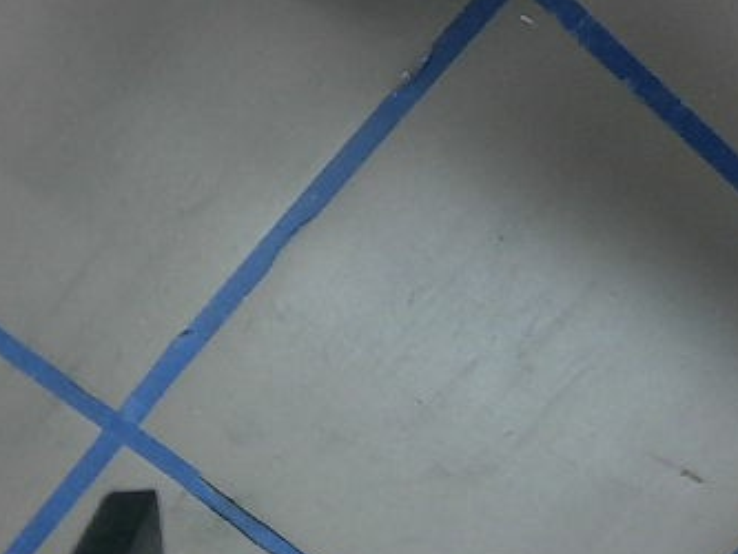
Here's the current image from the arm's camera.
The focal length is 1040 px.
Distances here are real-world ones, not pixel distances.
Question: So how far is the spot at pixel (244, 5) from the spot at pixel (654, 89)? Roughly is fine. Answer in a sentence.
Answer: The direct distance between the spot at pixel (244, 5) and the spot at pixel (654, 89) works out to 15 cm.

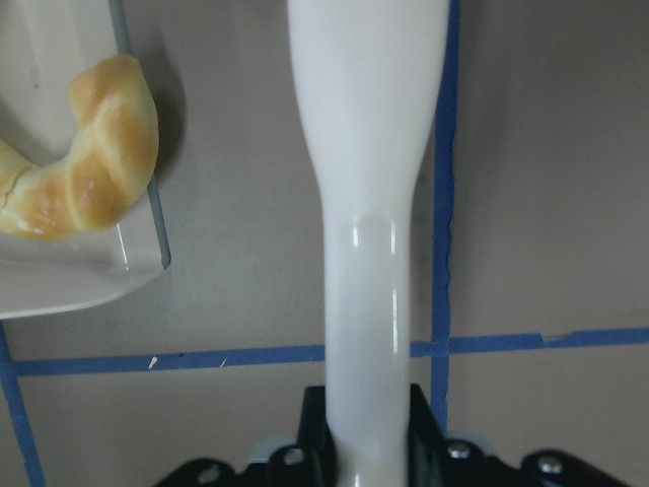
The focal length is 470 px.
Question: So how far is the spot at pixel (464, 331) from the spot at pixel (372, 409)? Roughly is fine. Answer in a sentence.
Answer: The direct distance between the spot at pixel (464, 331) and the spot at pixel (372, 409) works out to 14 cm.

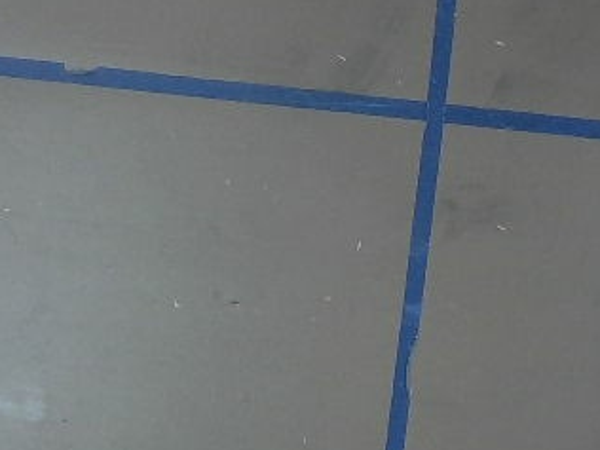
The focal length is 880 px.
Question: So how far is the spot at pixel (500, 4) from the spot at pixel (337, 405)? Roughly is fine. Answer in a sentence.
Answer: The direct distance between the spot at pixel (500, 4) and the spot at pixel (337, 405) works out to 22 cm.

